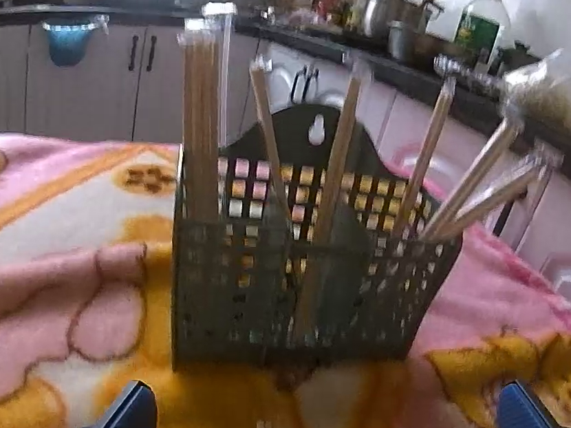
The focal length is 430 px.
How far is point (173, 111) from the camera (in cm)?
138.3
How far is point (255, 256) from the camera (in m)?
0.232
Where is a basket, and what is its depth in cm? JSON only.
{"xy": [239, 265], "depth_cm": 23.2}
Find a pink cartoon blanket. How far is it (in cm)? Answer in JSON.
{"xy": [1, 300], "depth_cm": 24.6}
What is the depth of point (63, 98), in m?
1.146
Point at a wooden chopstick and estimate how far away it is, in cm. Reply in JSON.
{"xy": [257, 73], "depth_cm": 23.6}
